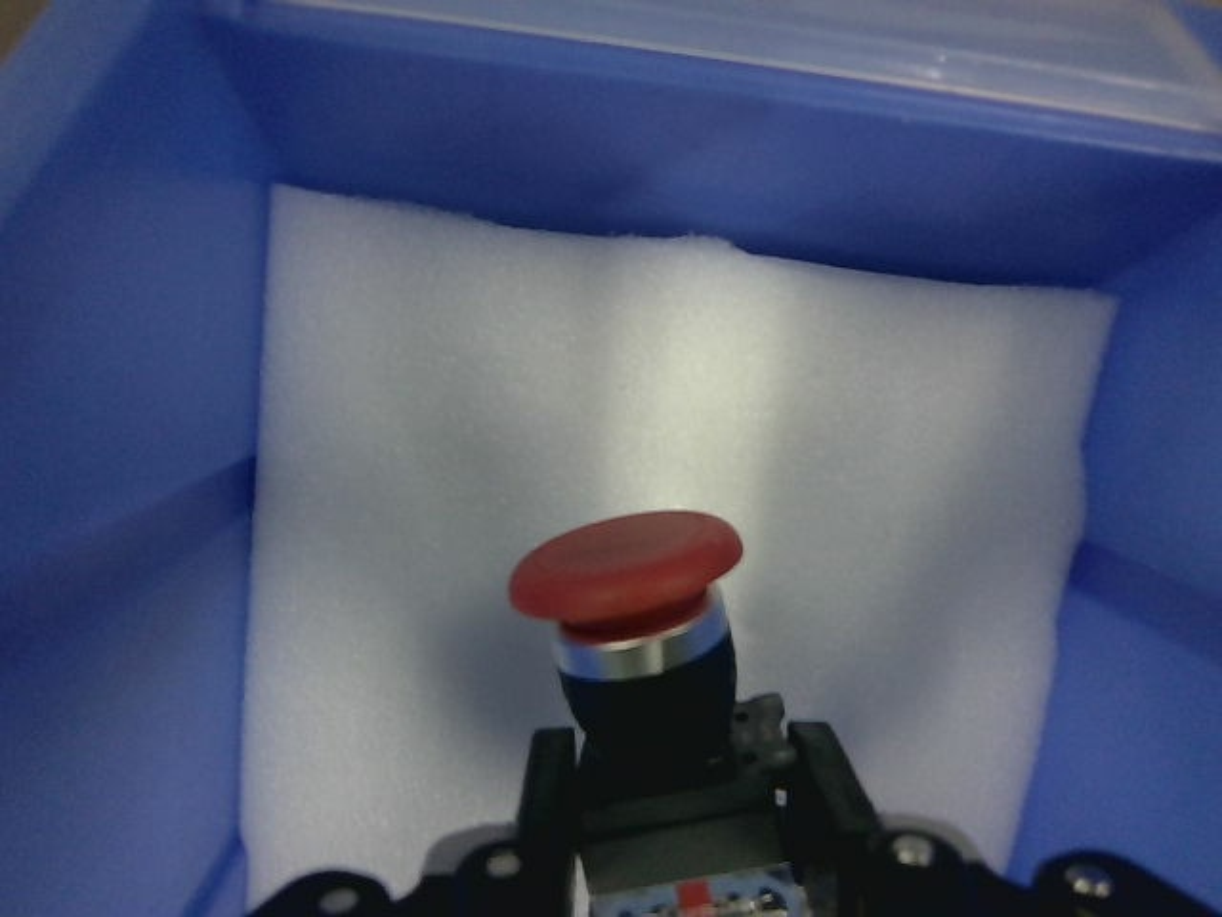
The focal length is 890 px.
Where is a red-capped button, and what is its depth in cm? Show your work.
Pixel: (608, 577)
Edge pixels: (511, 589), (738, 561)
Apparent size = √((738 - 511)² + (589 - 561)²) = 229 px
True size ≈ 3.6 cm
Distance from the camera = focal length · true size / apparent size = 890 · 3.6 / 229 = 14.0 cm
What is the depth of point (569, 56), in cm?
13.6
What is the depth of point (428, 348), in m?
0.18
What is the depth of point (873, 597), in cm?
19.2
